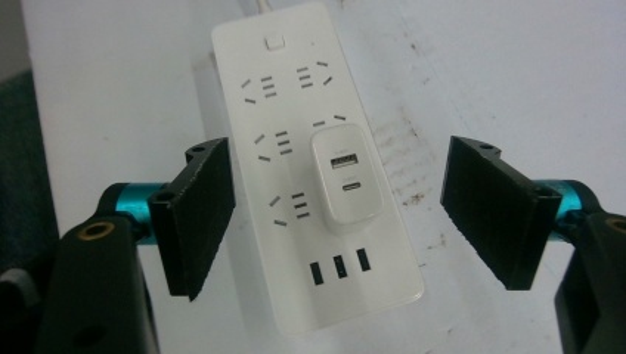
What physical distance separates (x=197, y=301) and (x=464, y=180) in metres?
0.18

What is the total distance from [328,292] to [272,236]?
4.5 centimetres

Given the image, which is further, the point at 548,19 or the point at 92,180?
the point at 548,19

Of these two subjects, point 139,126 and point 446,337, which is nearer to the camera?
point 446,337

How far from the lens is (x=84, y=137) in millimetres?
244

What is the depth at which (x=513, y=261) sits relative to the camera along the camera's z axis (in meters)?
0.08

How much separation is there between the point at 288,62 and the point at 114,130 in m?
0.14

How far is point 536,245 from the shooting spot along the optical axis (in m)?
0.08

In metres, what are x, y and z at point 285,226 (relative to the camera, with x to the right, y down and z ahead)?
(-0.016, 0.030, 0.192)

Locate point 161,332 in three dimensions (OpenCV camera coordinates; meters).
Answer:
(-0.097, 0.100, 0.205)

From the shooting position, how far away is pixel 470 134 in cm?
23.5

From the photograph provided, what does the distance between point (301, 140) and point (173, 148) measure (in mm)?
103

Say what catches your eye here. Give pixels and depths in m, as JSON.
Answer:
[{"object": "white USB charger", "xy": [347, 180], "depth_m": 0.150}]

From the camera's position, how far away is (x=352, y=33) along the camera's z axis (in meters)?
0.26

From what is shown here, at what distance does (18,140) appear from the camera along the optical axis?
1.106ft

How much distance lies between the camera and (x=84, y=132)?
0.25 m

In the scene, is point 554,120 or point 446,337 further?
point 554,120

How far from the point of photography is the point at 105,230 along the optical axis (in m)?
0.07
